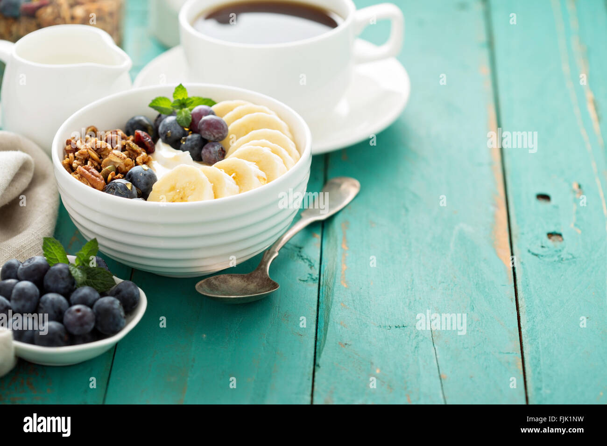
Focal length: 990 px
The white saucer and the bowl of granola at (182, 175) differ in depth, and the closer of them is the bowl of granola.
The depth at the banana slice at (266, 137) is 52.3 centimetres.
The image puts the metal spoon at a depth of 51.6 centimetres.
The white ceramic bowl at (179, 222) is at a depth of 47.1 centimetres.
The depth of the surface at (456, 77) exceeds that of the surface at (38, 198) by 16.4 centimetres.
The range from the camera to the surface at (230, 369) is 47.5 centimetres.
The camera is separated from the surface at (582, 323) by 50.2 centimetres.
